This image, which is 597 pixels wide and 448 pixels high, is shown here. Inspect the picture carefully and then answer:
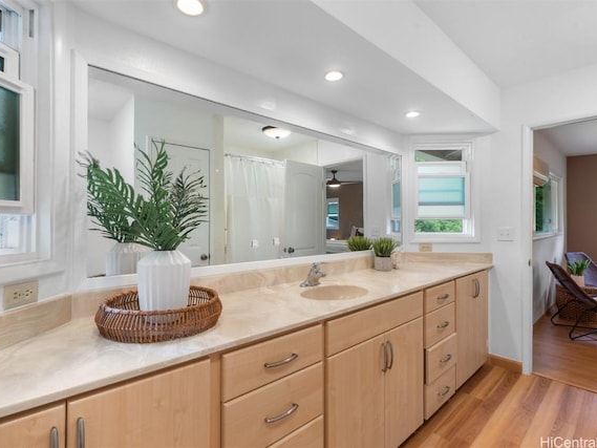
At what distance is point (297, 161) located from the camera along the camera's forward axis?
85.2 inches

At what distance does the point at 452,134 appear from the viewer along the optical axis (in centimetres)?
274

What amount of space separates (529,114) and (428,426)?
7.99 feet

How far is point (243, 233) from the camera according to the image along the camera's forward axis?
183 centimetres

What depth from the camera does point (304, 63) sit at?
4.92 feet

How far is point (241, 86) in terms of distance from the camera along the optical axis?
1.59 meters

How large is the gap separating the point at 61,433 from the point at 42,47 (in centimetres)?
119

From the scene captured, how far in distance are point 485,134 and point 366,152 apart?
1.05 meters

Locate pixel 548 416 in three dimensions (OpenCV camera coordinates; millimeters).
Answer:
(1564, 1205, 1938)

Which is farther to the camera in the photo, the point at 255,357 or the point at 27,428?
the point at 255,357

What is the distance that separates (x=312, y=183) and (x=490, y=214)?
63.0 inches

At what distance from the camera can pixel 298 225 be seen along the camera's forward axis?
2159mm

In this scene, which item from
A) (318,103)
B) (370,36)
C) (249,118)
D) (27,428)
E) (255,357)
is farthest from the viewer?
(318,103)

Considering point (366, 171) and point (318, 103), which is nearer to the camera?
point (318, 103)

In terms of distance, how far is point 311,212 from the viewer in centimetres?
227

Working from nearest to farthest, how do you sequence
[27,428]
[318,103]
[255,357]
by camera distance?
1. [27,428]
2. [255,357]
3. [318,103]

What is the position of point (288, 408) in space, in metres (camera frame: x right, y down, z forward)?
(-0.04, 0.67, 1.09)

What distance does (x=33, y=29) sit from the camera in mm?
1017

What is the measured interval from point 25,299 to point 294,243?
1436 mm

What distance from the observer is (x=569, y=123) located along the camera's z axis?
2.35 meters

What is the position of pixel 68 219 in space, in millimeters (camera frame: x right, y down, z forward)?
(-838, -15, 1077)

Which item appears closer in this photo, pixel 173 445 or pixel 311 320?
pixel 173 445

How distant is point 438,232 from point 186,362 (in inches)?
99.8
